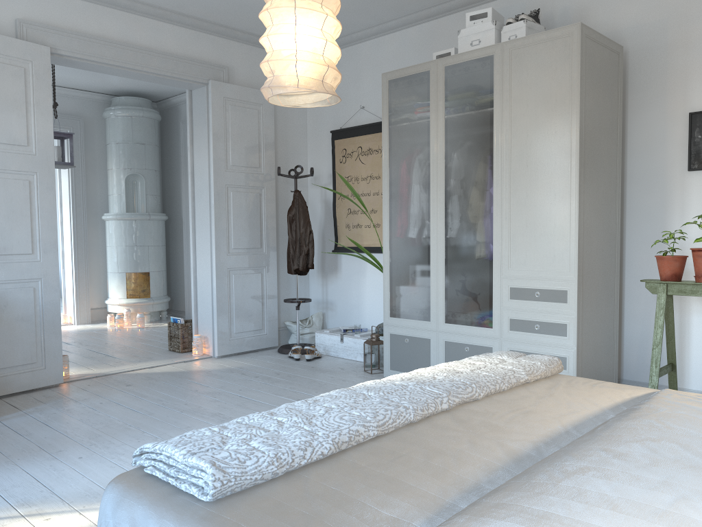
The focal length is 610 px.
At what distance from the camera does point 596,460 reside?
1.14m

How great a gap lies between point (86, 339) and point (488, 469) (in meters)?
5.89

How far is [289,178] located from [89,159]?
10.3 ft

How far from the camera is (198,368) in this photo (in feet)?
15.8

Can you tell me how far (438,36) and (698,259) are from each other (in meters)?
2.71

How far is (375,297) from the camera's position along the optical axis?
5441 mm

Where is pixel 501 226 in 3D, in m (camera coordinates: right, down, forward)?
(0.91, -0.29, 3.69)

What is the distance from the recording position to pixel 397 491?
3.77ft

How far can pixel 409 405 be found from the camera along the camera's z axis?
1.54 metres

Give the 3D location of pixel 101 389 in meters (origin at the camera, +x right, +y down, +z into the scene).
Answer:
(-1.72, 0.79, 4.19)

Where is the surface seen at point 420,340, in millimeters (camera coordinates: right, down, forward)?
(478, 448, 4172)

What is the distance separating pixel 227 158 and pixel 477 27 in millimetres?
2365

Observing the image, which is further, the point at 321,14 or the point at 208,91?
the point at 208,91

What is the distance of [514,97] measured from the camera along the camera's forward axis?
3.59 m

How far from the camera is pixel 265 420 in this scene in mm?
1442

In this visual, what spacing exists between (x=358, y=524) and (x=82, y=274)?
717cm

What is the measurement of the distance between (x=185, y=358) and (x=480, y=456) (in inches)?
166

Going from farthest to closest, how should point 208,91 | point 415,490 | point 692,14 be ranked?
point 208,91, point 692,14, point 415,490

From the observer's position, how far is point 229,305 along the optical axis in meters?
5.28

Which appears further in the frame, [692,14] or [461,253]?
[461,253]

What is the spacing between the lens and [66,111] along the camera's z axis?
7.24 meters

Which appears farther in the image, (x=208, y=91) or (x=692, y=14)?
(x=208, y=91)

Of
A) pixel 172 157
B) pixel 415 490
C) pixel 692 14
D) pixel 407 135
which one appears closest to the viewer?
pixel 415 490
